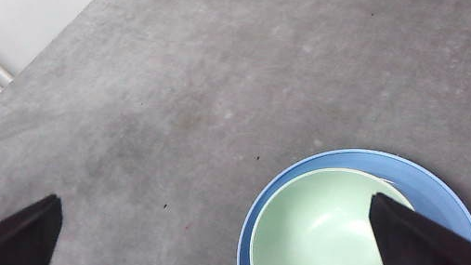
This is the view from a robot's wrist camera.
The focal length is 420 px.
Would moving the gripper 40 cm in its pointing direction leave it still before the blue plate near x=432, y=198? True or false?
false
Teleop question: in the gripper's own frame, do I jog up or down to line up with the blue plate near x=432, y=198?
Shift down.
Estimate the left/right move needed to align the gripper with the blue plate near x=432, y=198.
Roughly 18.7 cm right.
